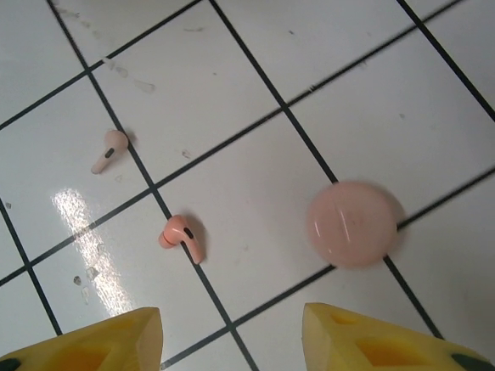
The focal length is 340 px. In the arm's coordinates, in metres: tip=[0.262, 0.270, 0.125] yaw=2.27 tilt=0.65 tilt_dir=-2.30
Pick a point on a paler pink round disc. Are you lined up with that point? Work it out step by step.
Paler pink round disc: pixel (351, 223)
Spot straight below the gripper: (249, 287)
Offset right in the picture ≈ 0.057 m
Offset up in the picture ≈ 0.034 m
Picture right, in the arm's axes = (cos(yaw), sin(yaw)) = (cos(2.27), sin(2.27)) = (-0.644, 0.765)
Picture up, in the arm's axes = (-sin(yaw), cos(yaw)) = (-0.765, -0.644)
Move = offset right × picture right + offset up × picture up = 0.057 × (-0.644, 0.765) + 0.034 × (-0.765, -0.644) = (-0.063, 0.022) m
New position = tip + move = (0.262, 0.270) + (-0.063, 0.022) = (0.199, 0.292) m
Distance to move = √((-0.063)² + 0.022²) = 0.067 m
Lined up (within 0.02 m)? 0.067 ≥ 0.02, so no
